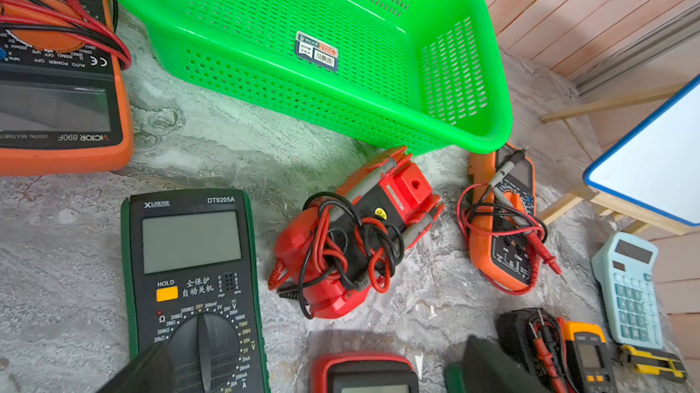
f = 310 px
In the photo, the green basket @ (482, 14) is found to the right of the gripper.
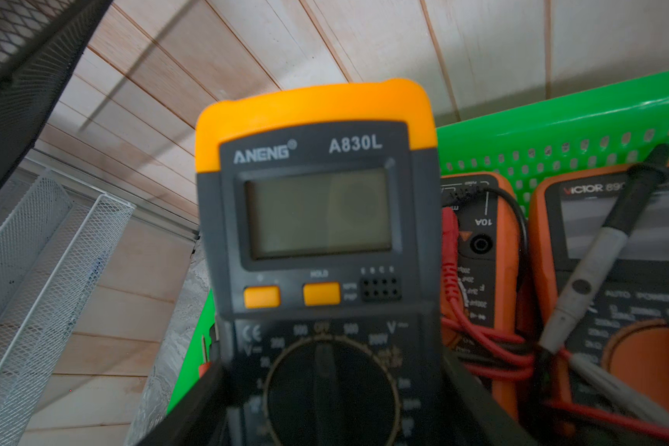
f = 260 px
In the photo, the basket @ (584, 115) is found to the right of the gripper.
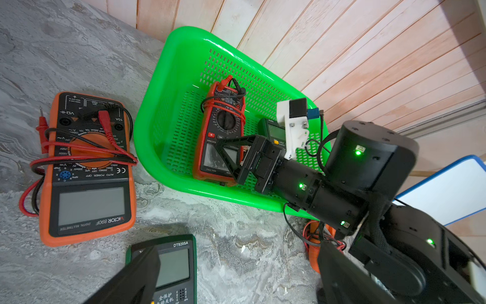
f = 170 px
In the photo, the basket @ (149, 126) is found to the left of the gripper.
